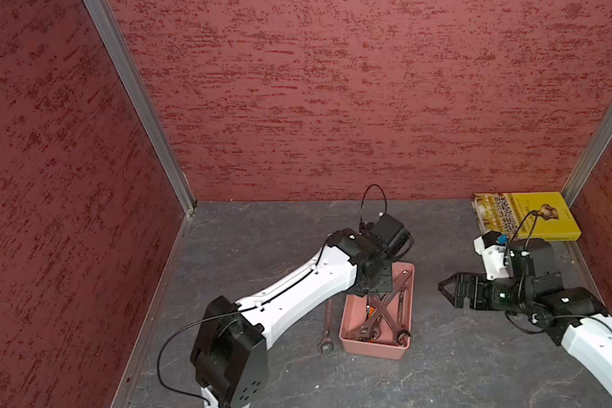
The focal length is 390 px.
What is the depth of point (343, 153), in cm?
111.9
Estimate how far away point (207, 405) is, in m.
0.55
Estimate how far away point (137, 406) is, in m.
0.85
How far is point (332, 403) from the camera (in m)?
0.85
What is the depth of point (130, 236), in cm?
96.9
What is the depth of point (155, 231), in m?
1.08
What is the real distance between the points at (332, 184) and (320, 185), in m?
0.04
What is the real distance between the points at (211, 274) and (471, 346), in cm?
70.4
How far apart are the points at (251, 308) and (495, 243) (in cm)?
45.6
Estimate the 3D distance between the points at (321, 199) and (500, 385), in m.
0.74
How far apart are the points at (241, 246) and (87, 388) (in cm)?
48.5
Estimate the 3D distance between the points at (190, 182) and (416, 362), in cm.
85.8
